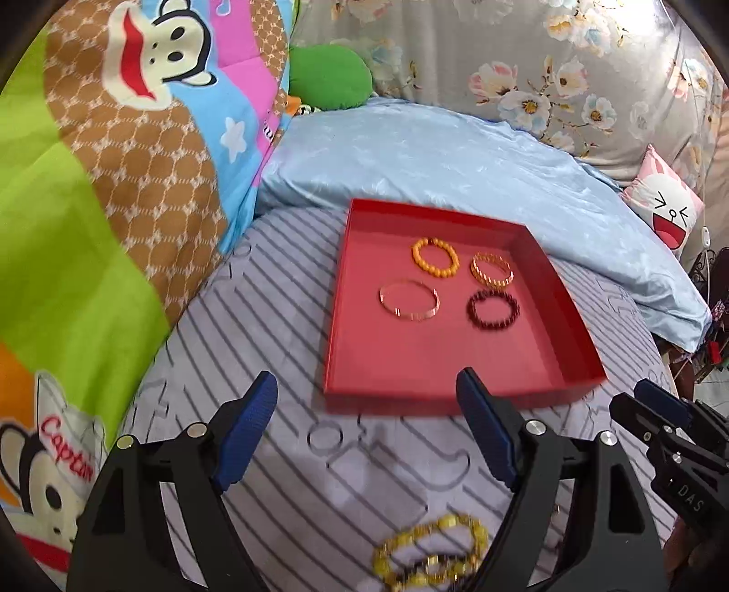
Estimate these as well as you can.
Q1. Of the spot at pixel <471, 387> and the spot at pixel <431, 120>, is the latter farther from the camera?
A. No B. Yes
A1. B

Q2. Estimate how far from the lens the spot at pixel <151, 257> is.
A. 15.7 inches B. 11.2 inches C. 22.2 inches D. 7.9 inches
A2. D

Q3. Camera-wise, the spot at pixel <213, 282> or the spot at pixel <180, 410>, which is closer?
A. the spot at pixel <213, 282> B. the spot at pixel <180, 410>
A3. B

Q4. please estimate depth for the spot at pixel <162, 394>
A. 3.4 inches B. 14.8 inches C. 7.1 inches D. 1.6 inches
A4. C

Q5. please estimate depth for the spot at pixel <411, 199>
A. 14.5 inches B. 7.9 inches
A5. A

